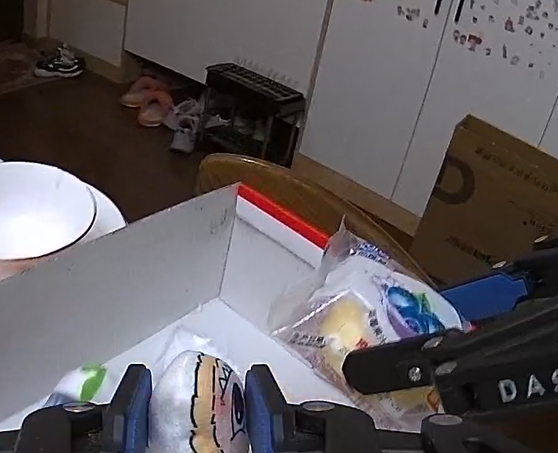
**Say the depth of the surface at column 52, row 258. Report lengths in m.**
Roughly 0.3 meters.

**distance camera the surface at column 141, row 290
Report lengths in m.**
Roughly 0.4 meters.

**Let me know how far beyond the surface at column 400, row 51 the surface at column 154, row 28 sits along the viewing direction. Report lengths in m.**
The surface at column 154, row 28 is 0.6 meters farther back.

**The surface at column 273, row 44 or the surface at column 55, row 430, which one's closer?**
The surface at column 55, row 430 is in front.

**Tell me the distance from the viewpoint to the surface at column 223, row 96. Report lengths in m.**
The depth is 2.2 meters.

